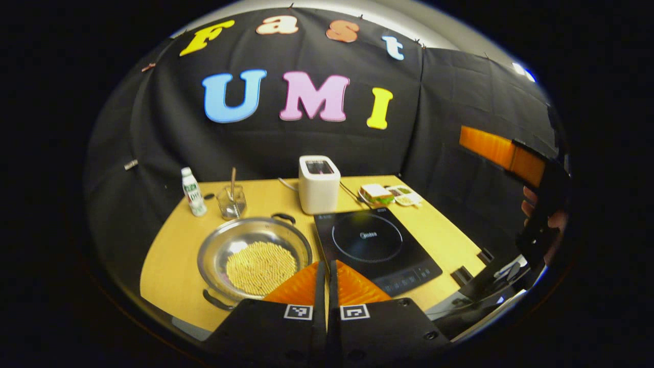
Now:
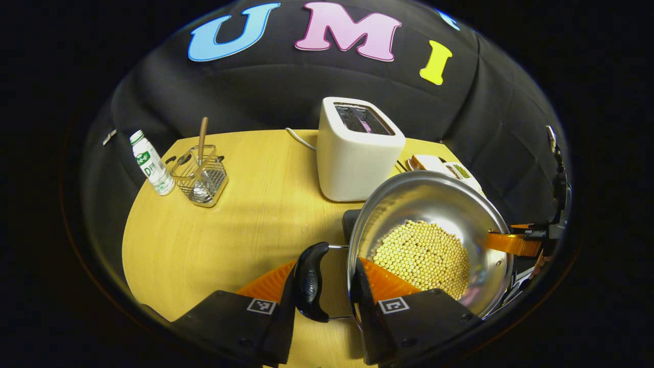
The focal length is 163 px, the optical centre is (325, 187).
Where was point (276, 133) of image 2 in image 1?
[272, 182]
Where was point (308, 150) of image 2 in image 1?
[293, 191]
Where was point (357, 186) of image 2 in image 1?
[319, 205]
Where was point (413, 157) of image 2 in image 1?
[361, 187]
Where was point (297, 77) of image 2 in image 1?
[283, 142]
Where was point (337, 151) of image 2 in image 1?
[306, 186]
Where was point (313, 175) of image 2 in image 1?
[297, 203]
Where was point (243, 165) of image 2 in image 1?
[254, 200]
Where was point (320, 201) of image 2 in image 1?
[302, 215]
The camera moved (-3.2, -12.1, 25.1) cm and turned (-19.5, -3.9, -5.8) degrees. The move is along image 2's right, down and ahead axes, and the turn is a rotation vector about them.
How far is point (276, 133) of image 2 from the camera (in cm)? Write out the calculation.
Match in image 1: (272, 182)
Lens distortion: too large to triangulate
Depth: about 51.0 cm
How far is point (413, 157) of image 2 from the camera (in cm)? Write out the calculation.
Match in image 1: (361, 187)
Lens distortion: too large to triangulate
Depth: about 40.7 cm
